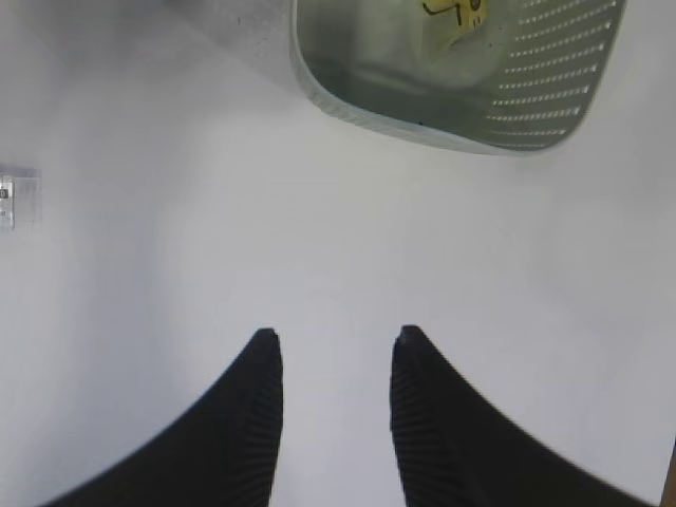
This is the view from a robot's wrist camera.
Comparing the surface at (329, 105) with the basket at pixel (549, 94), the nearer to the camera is the surface at (329, 105).
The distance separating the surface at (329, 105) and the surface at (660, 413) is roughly 33 centimeters.
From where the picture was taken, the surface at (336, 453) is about 33 centimeters away.
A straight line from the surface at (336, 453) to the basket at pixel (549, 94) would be 25 centimeters long.
